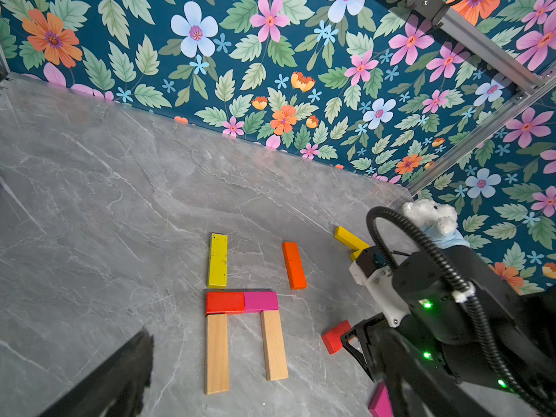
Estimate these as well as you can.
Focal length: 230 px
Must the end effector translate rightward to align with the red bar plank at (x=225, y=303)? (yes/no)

no

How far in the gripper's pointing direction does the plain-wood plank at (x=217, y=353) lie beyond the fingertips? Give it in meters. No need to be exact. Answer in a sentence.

In the gripper's forward direction, the gap from the tips to the plain-wood plank at (x=217, y=353) measures 0.14 m.

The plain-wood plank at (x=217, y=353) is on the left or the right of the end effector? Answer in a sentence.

Aligning the TCP with the plain-wood plank at (x=217, y=353) requires a shift to the left.

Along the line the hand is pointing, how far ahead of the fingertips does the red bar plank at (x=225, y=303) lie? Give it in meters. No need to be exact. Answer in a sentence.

Looking down the gripper's axis, the fingertips are behind the red bar plank at (x=225, y=303) by 0.20 m.

